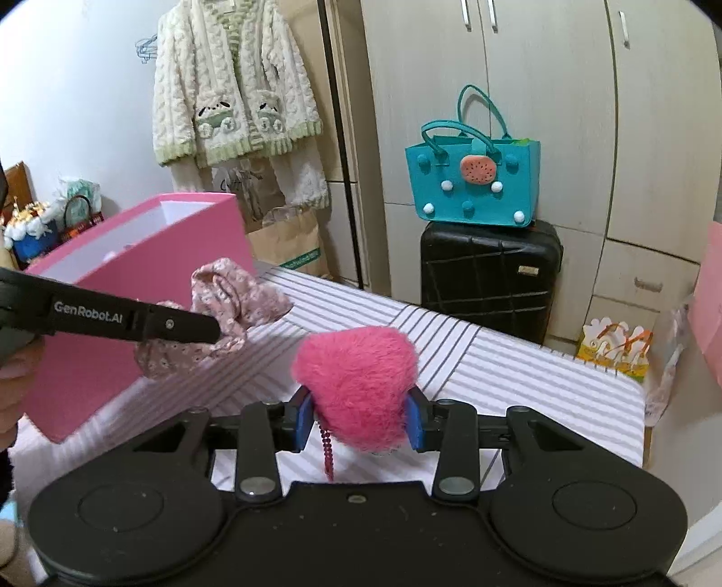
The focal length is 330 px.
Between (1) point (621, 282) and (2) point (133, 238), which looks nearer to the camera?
(2) point (133, 238)

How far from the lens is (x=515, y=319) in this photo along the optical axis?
787mm

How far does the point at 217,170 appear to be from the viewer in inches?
54.39

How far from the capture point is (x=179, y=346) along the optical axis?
17.5cm

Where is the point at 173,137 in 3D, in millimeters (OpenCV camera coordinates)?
(-533, -514, 779)

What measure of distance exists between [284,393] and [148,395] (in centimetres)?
12.7

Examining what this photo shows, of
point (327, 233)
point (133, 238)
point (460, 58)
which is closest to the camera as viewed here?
point (133, 238)

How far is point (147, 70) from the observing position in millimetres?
1032

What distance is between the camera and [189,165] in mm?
893

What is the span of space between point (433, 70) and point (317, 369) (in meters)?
0.95

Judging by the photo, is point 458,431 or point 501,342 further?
point 501,342

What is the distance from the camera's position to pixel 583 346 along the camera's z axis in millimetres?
839

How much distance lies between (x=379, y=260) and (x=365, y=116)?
2.016 feet

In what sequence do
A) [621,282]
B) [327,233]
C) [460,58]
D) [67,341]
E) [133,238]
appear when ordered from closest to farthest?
[67,341] < [133,238] < [460,58] < [621,282] < [327,233]

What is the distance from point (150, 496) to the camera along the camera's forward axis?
46 mm

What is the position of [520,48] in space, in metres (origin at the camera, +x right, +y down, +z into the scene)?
(0.420, -0.672, 0.579)

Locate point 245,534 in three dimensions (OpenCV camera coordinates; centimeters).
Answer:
(-1.8, 3.6, 4.4)

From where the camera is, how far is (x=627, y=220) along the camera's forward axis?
26.18 inches

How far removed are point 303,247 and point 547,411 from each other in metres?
1.13

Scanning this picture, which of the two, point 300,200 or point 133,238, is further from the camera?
point 300,200

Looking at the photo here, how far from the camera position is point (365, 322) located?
0.976 feet

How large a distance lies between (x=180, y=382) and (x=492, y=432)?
0.843ft

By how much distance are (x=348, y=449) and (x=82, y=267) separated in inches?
16.31
